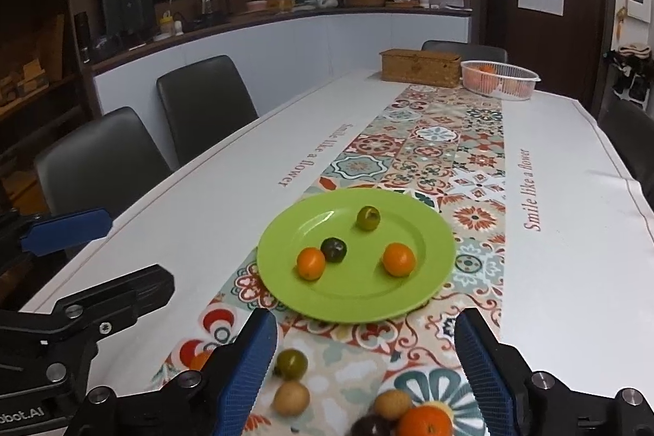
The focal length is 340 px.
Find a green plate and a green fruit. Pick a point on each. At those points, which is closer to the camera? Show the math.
Green plate: pixel (353, 291), depth ~ 33.1 cm
Green fruit: pixel (293, 365), depth ~ 24.5 cm
Depths: 24.5 < 33.1
Answer: green fruit
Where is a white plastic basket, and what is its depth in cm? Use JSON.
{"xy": [501, 80], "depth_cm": 85.1}
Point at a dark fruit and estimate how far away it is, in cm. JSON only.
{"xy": [371, 431], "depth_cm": 20.3}
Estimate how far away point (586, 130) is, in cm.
72.3
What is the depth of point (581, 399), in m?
0.068
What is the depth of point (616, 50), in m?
1.488
